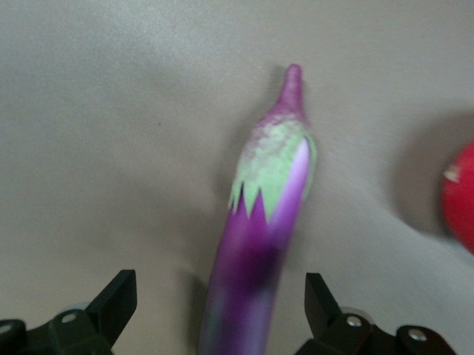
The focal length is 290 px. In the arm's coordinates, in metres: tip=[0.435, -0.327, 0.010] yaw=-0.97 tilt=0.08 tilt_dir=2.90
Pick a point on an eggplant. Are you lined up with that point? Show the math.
Eggplant: at (255, 259)
Spot straight below the gripper: (221, 289)
Error right in the image ≈ 0.020 m
Error up in the image ≈ 0.027 m
Image right, in the arm's axes = (cos(yaw), sin(yaw)) = (cos(-0.97), sin(-0.97)) = (0.565, -0.825)
Image up, in the arm's axes = (-sin(yaw), cos(yaw)) = (0.825, 0.565)
Move = error right * image right + error up * image up = 0.020 * (0.565, -0.825) + 0.027 * (0.825, 0.565) = (0.034, -0.001) m
Goal = tip + move = (0.435, -0.327) + (0.034, -0.001) = (0.469, -0.328) m
Length of the move = sqrt(0.034^2 + (-0.001)^2) = 0.034 m
Lined up (within 0.02 m)? 0.034 >= 0.02, so no
